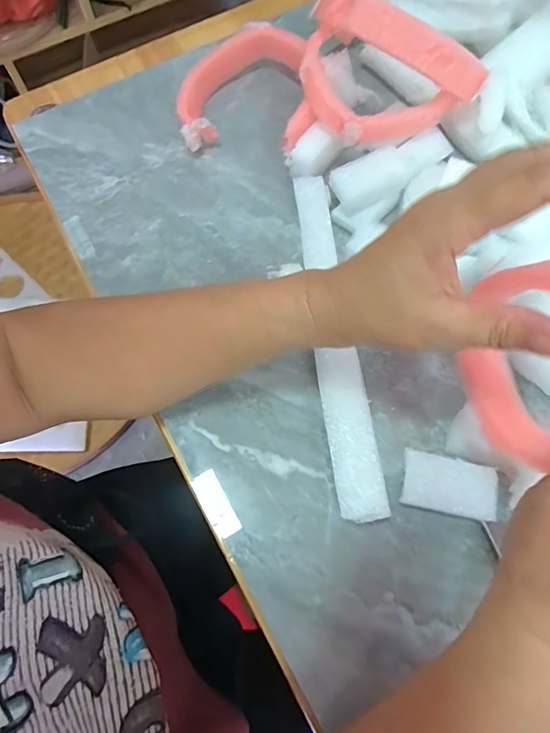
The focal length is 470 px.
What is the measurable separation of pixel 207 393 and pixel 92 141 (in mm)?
257

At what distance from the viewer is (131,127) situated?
401mm

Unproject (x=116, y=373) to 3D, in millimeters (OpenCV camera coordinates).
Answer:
(-93, 4, 270)

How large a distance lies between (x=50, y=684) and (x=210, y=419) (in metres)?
0.166

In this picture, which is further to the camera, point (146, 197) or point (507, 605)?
point (146, 197)

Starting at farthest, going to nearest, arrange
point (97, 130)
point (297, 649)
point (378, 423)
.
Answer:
point (97, 130) > point (378, 423) > point (297, 649)

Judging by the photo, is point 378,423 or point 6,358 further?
point 378,423

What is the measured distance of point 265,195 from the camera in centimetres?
37.7

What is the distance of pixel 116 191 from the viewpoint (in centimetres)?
38.2

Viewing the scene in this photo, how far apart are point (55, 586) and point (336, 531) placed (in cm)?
16.8

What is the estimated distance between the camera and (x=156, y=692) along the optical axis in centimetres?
28.9

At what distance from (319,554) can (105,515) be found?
0.218 meters

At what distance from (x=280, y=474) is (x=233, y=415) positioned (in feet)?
0.163

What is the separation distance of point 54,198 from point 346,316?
0.301 meters

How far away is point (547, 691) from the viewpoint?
0.191 metres

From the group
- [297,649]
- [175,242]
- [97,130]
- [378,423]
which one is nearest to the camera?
[297,649]

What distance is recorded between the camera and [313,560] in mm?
284

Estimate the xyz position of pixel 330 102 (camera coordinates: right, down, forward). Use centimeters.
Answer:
(4.1, -20.0, 34.9)

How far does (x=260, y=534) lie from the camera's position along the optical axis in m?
0.289

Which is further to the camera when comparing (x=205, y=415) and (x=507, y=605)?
(x=205, y=415)

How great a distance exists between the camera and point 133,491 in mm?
447

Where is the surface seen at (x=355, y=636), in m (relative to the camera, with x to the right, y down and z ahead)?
(0.045, 0.152, 0.271)

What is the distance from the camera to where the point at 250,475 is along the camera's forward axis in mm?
302
